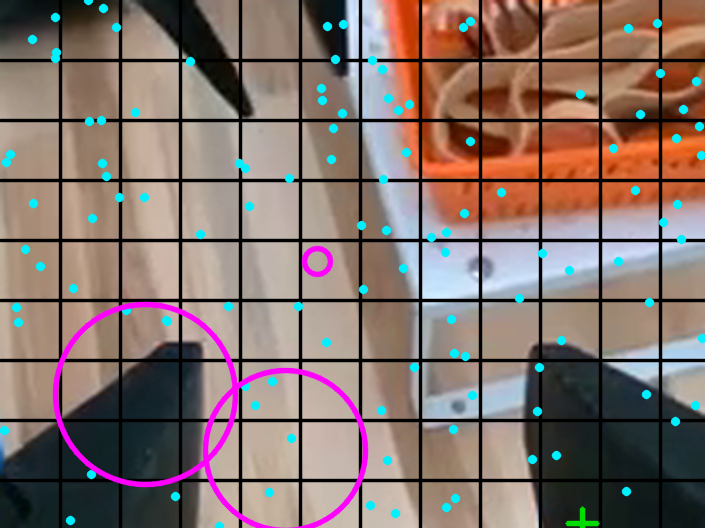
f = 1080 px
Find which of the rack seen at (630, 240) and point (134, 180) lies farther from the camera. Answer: Looking at the rack seen at (630, 240) and point (134, 180), the one further back is point (134, 180).
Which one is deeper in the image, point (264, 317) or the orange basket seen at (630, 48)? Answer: Between the orange basket seen at (630, 48) and point (264, 317), the one lying at greater depth is point (264, 317).
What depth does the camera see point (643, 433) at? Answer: Measured from the camera, point (643, 433) is 8.5 cm away.
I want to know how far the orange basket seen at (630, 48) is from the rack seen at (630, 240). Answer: The 3D distance between the orange basket seen at (630, 48) and the rack seen at (630, 240) comes to 7.6 cm.
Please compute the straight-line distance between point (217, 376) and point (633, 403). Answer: The actual distance between point (217, 376) and point (633, 403) is close to 45.3 cm.
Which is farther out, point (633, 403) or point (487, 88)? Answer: Of point (633, 403) and point (487, 88), the one with the larger depth is point (487, 88).
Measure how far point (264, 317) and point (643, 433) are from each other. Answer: distance from point (264, 317) to point (643, 433) is roughly 46.8 cm
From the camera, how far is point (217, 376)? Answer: Point (217, 376) has a depth from the camera of 53.4 cm.
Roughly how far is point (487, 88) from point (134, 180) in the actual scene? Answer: distance from point (487, 88) to point (134, 180) is roughly 23.9 cm
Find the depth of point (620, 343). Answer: Looking through the camera, point (620, 343) is about 53.8 cm away.
